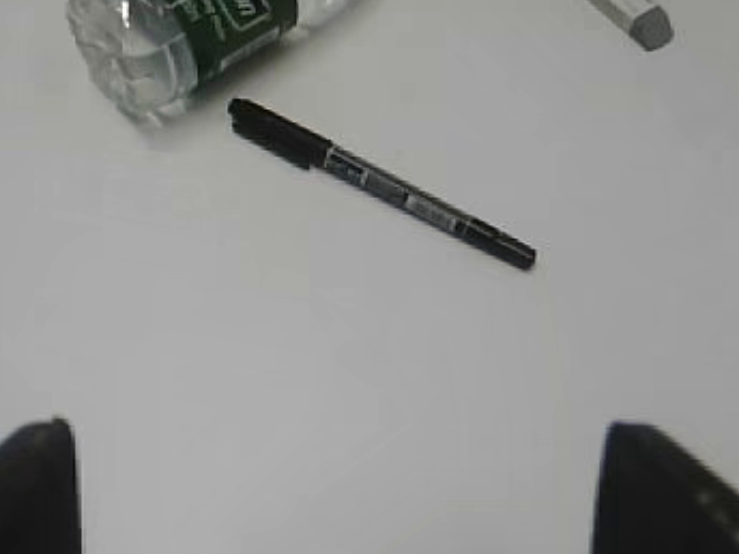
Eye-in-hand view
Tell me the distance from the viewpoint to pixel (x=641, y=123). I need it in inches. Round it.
It's roughly 18 in from the lens.

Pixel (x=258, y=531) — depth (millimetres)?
Around 353 mm.

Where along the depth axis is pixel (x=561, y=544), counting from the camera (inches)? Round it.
The depth is 14 in.

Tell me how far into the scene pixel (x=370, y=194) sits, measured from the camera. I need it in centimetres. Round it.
Maybe 42 cm.

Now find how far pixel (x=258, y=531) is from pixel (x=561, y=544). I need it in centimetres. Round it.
Around 10 cm, point to point.

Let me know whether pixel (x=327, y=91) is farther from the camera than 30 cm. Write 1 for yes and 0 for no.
1

